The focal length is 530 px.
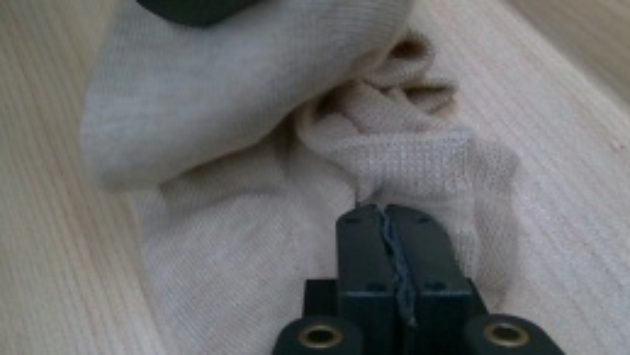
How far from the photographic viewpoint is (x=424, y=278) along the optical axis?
0.224 ft

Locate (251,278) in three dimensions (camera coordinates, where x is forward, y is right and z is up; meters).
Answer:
(0.102, -0.012, -0.020)

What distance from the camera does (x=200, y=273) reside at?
10.5cm

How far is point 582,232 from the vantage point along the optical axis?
0.11 metres

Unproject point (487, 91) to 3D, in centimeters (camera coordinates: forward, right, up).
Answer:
(13.3, 4.3, 2.2)

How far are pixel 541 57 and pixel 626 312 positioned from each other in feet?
0.22

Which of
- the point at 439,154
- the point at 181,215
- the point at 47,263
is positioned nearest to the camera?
the point at 439,154

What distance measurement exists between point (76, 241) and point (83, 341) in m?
0.03

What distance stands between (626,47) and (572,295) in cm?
6.9

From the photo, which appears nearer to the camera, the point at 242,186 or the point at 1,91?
the point at 242,186

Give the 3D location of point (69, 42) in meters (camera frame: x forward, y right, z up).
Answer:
(0.172, -0.077, 0.042)

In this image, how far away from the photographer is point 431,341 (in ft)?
0.21

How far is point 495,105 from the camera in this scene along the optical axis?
130 millimetres

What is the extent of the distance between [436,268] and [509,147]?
0.06 metres

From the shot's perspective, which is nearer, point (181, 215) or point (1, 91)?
point (181, 215)

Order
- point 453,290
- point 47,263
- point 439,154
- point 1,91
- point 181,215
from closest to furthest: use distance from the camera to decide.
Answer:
point 453,290 < point 439,154 < point 181,215 < point 47,263 < point 1,91

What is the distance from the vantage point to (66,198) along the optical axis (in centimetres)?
14.1

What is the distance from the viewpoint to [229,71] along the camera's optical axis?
0.09 metres

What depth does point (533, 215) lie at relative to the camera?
114 millimetres

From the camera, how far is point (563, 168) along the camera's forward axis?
0.389 feet

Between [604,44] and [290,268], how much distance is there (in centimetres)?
9.9

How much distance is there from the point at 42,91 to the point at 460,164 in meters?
0.13

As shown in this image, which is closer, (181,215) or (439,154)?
(439,154)
